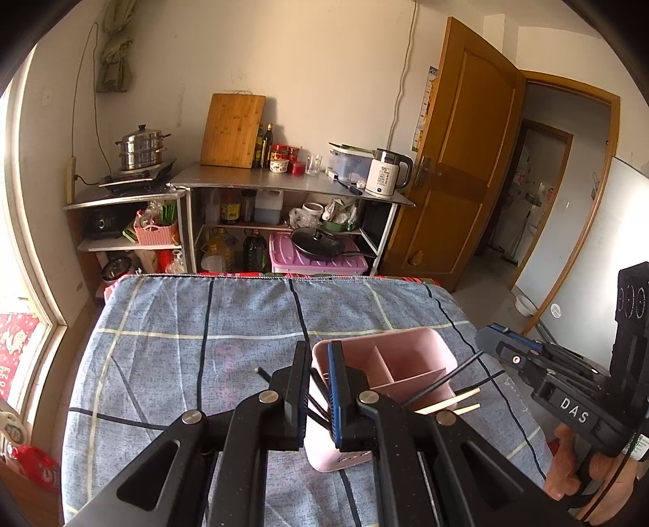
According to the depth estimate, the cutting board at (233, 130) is 113.9cm from the camera.
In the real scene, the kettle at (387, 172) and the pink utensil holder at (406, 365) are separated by 106.0cm, point to point.
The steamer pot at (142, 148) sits 83.4cm from the camera.
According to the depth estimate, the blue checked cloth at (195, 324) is 37.7cm from the camera.
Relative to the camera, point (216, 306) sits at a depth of 42.0cm.
